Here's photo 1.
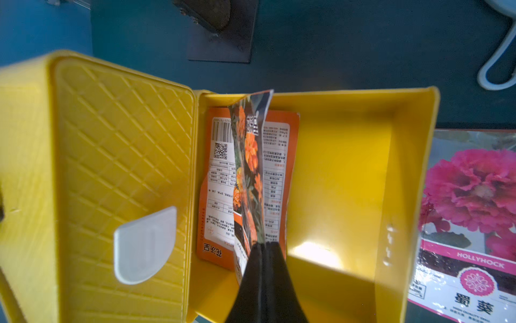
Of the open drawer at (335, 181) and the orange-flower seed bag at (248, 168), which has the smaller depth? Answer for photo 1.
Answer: The orange-flower seed bag
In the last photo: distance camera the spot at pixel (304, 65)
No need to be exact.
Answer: 10 inches
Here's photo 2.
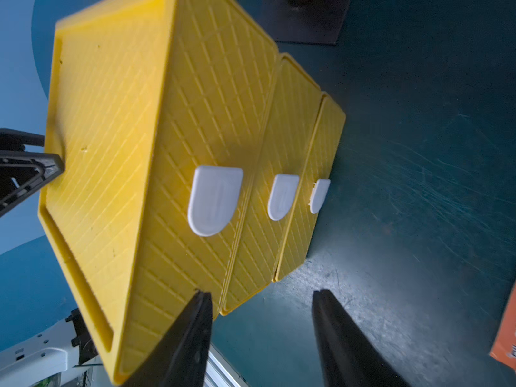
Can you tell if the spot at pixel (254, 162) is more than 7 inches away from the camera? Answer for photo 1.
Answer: No
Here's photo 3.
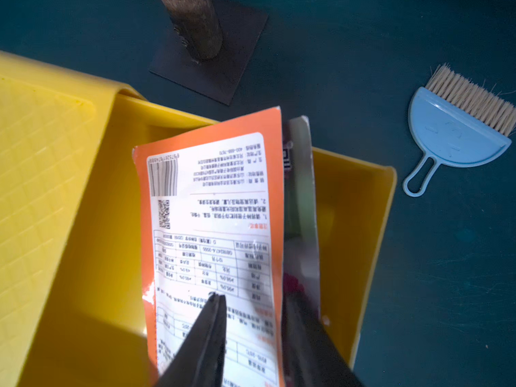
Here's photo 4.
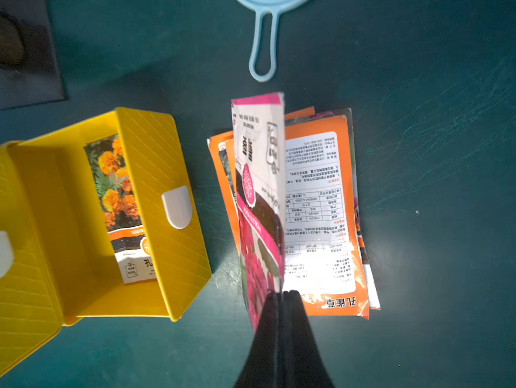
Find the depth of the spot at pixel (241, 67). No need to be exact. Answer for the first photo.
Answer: 11 inches
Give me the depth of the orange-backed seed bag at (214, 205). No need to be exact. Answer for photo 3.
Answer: 5 inches
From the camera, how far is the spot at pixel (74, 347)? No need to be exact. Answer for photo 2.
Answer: 15 inches
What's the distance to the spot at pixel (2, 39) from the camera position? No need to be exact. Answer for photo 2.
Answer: 17 inches
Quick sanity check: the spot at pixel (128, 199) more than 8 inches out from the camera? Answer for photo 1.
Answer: No
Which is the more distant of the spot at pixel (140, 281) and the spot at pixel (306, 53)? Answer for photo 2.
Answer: The spot at pixel (306, 53)
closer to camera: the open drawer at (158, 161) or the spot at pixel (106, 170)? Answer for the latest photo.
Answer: The open drawer at (158, 161)
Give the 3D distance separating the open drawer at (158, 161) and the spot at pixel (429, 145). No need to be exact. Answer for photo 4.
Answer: 10 inches
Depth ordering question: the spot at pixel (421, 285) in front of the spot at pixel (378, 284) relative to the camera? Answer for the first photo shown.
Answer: No
